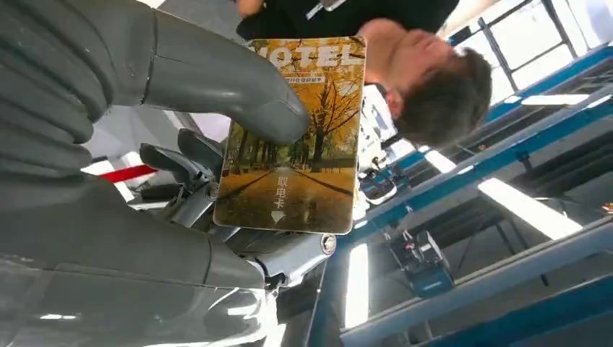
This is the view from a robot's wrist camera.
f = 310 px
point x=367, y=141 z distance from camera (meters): 2.06
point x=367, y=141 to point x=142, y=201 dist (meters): 1.39
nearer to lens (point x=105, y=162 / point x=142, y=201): point x=142, y=201
